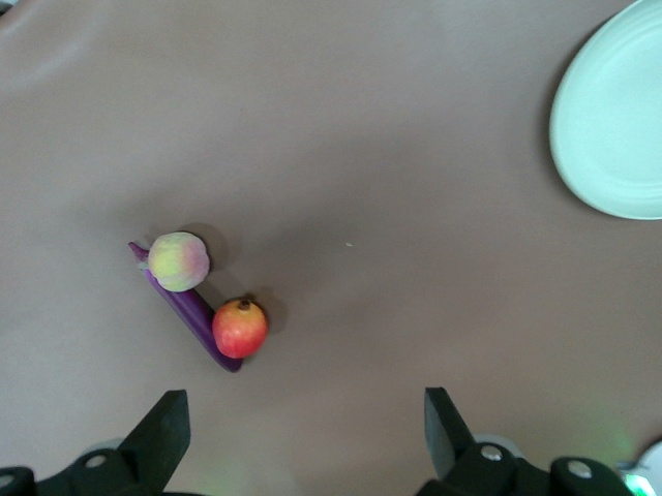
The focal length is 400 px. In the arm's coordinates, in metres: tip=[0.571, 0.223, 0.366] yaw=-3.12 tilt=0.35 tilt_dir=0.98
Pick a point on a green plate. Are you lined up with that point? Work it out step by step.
Green plate: at (605, 126)
Where the gripper would land: (381, 185)
Error right in the picture: about 0.235 m
Error up in the picture: about 0.073 m
Picture right, in the arm's axes = (cos(yaw), sin(yaw)) = (cos(-3.12), sin(-3.12)) = (-1.000, -0.022)
Picture up, in the arm's axes = (-sin(yaw), cos(yaw)) = (0.022, -1.000)
Move = error right * picture right + error up * picture up = 0.235 * (-1.000, -0.022) + 0.073 * (0.022, -1.000) = (-0.233, -0.078) m
New position = tip + move = (0.571, 0.223) + (-0.233, -0.078) = (0.338, 0.145) m
Distance to move = sqrt((-0.233)^2 + (-0.078)^2) = 0.246 m
Lined up (within 0.02 m)? 0.246 >= 0.02, so no
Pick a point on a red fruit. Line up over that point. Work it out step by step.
Red fruit: at (240, 320)
Where the gripper would land: (381, 185)
Error right in the picture: about -0.181 m
Error up in the picture: about -0.181 m
Picture right, in the arm's axes = (cos(yaw), sin(yaw)) = (cos(-3.12), sin(-3.12)) = (-1.000, -0.022)
Picture up, in the arm's axes = (-sin(yaw), cos(yaw)) = (0.022, -1.000)
Move = error right * picture right + error up * picture up = -0.181 * (-1.000, -0.022) + (-0.181) * (0.022, -1.000) = (0.177, 0.185) m
New position = tip + move = (0.571, 0.223) + (0.177, 0.185) = (0.748, 0.408) m
Distance to move = sqrt(0.177^2 + 0.185^2) = 0.256 m
Lined up before moving (within 0.02 m)? 0.256 >= 0.02, so no
